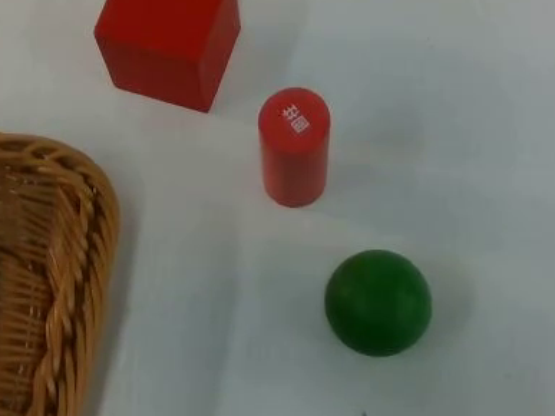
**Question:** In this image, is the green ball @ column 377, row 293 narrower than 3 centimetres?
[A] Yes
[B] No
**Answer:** [B]

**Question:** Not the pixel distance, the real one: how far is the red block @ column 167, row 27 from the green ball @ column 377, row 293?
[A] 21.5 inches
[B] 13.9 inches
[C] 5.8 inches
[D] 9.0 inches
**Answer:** [C]

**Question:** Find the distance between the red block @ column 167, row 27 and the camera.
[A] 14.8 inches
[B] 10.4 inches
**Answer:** [A]

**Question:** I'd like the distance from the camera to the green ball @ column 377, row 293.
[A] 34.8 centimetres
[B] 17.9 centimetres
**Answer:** [A]

